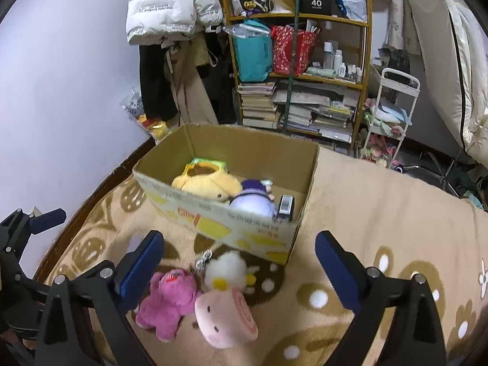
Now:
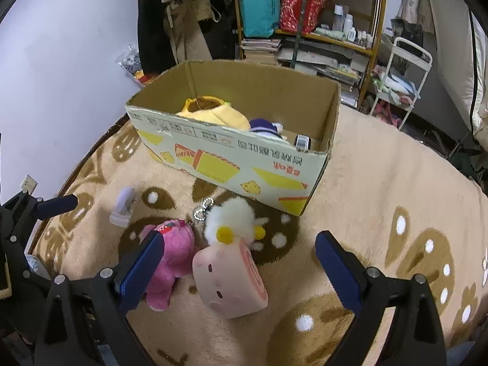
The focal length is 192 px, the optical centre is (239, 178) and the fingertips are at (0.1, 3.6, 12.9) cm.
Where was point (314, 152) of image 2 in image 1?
[286, 223]
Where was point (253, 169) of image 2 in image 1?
[242, 232]
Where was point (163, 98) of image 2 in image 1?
[165, 163]
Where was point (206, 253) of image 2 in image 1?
[205, 297]
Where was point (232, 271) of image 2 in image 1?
[226, 311]
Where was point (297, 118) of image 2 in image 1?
[285, 174]
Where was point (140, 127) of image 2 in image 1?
[146, 188]
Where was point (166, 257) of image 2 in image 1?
[173, 300]
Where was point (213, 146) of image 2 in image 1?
[209, 213]
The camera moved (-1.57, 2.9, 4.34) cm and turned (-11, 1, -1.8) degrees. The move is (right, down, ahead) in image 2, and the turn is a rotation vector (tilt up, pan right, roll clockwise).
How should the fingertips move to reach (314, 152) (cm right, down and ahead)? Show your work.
Match in image 1: (286, 223)
Lens distortion: too large to triangulate
Depth by eye ≈ 13.4 cm
Right of the camera ≈ 5.5 cm
Down from the camera ≈ -2.0 cm
Offset = (right, down, depth) - fingertips = (5.5, -2.0, 13.4) - (0.1, 3.6, 12.9) = (5.4, -5.6, 0.5) cm
Would closing now pinch that exact spot? no
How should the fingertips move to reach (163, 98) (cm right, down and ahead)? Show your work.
Match in image 1: (165, 163)
Lens distortion: too large to triangulate
Depth by eye ≈ 26.5 cm
Right of the camera ≈ -11.9 cm
Down from the camera ≈ -12.6 cm
Offset = (right, down, depth) - fingertips = (-11.9, -12.6, 26.5) - (0.1, 3.6, 12.9) = (-12.0, -16.2, 13.6) cm
Would closing now pinch that exact spot? no
